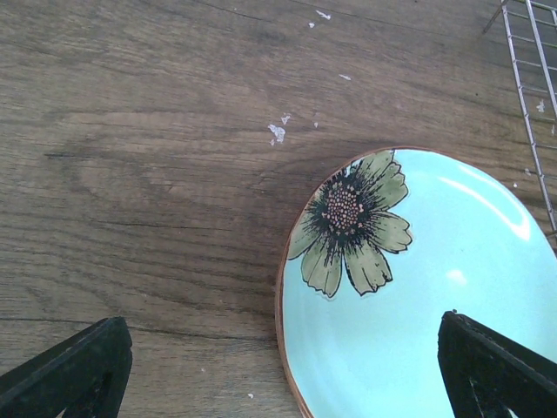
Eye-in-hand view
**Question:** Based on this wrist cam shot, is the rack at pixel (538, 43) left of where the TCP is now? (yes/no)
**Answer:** no

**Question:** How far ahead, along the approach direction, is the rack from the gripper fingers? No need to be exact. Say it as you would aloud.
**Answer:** twenty-seven centimetres

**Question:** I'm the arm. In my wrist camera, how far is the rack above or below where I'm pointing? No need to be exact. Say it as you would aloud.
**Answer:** eight centimetres up

